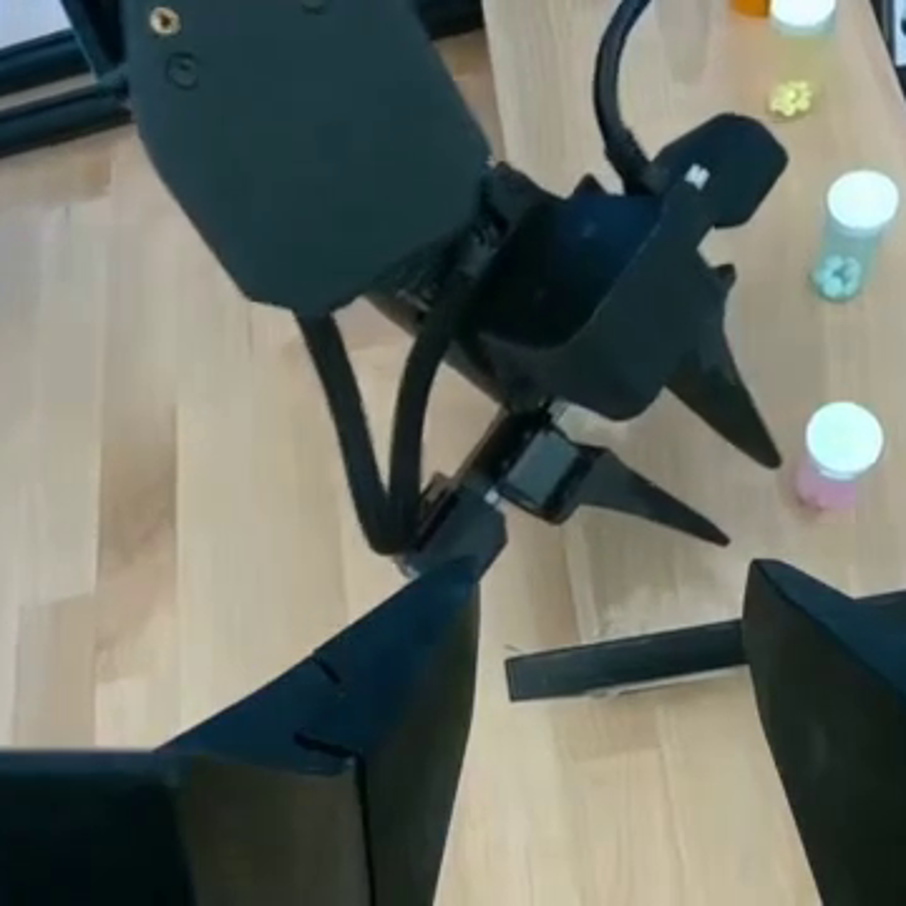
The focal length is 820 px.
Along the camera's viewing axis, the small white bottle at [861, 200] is 313 millimetres out.
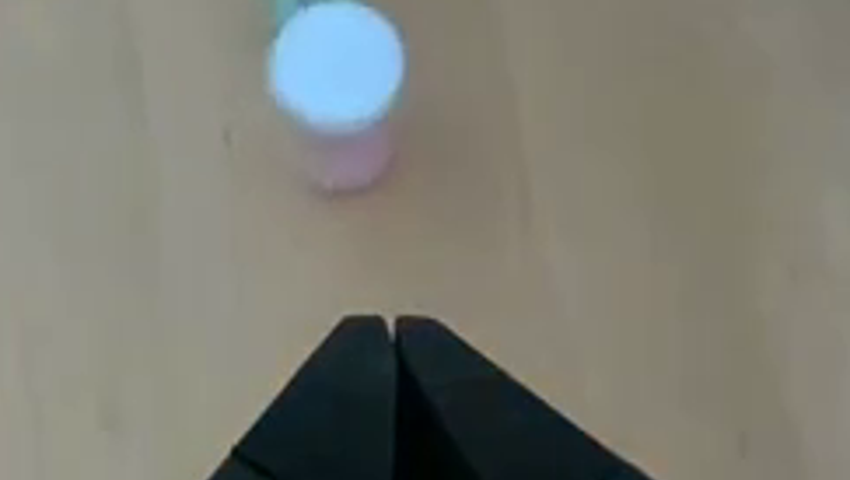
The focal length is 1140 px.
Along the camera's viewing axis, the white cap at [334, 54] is 226 millimetres out.
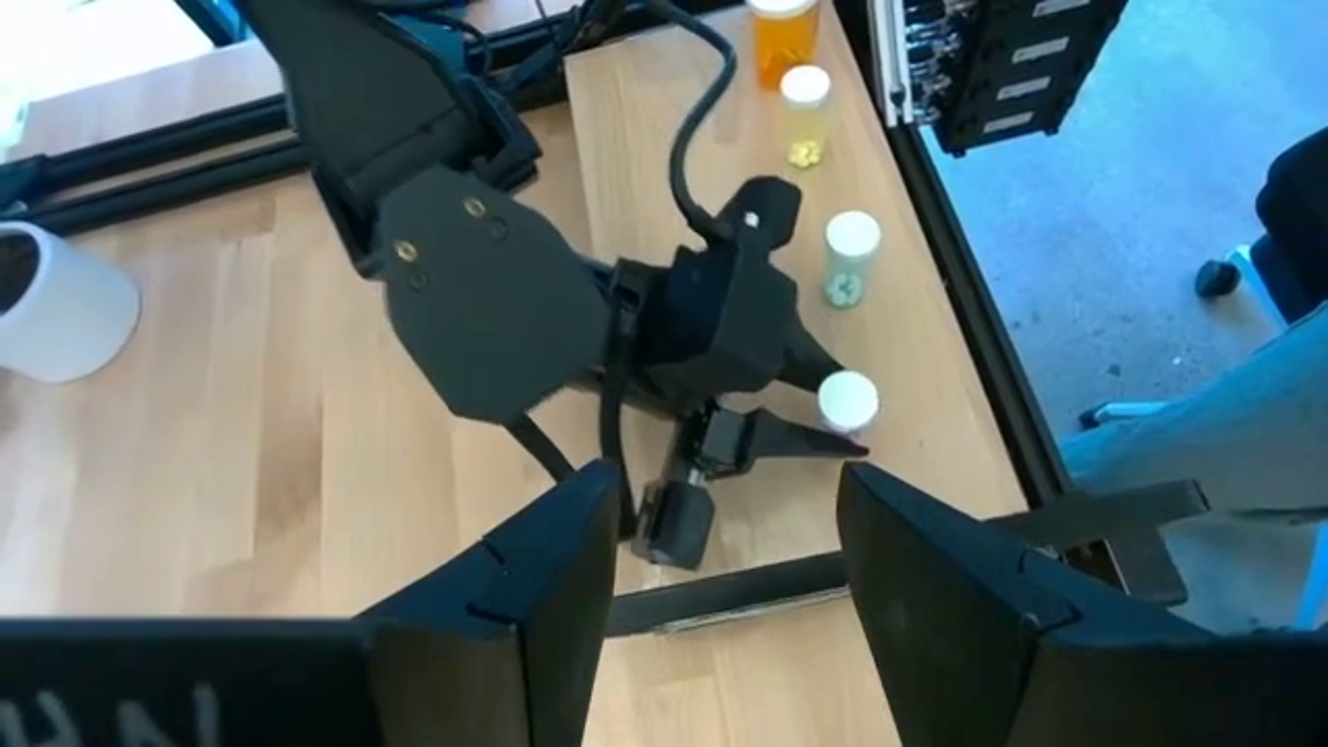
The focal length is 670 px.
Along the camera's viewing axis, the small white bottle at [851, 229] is 335 millimetres out.
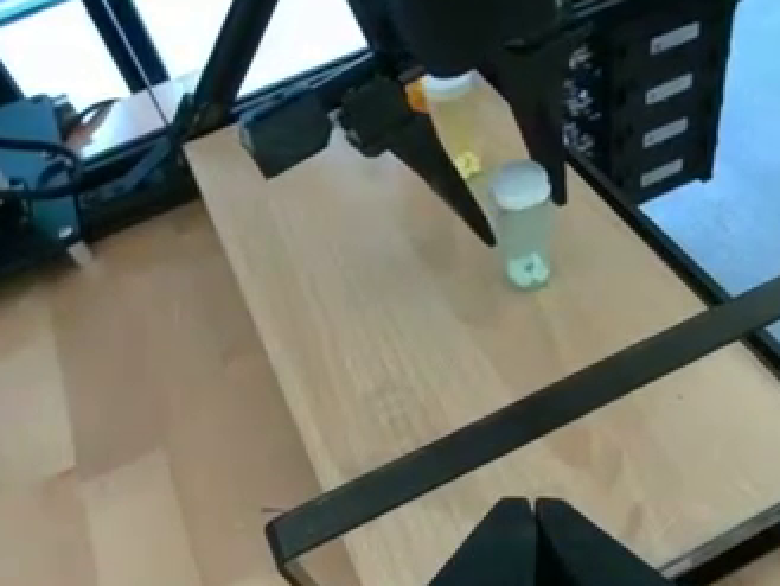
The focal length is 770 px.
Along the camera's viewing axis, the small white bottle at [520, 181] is 342 millimetres out.
